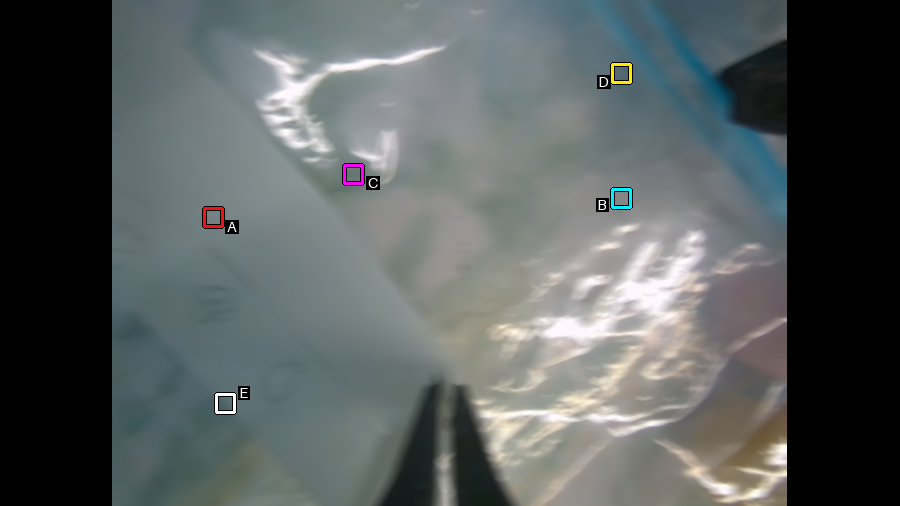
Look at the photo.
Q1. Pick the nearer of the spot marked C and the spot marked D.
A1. the spot marked C

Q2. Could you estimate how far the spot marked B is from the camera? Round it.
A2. about 14 cm

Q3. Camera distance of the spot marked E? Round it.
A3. about 10 cm

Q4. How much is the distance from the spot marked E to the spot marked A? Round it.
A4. about 6 cm

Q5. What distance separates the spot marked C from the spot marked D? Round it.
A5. about 13 cm

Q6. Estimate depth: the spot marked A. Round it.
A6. about 9 cm

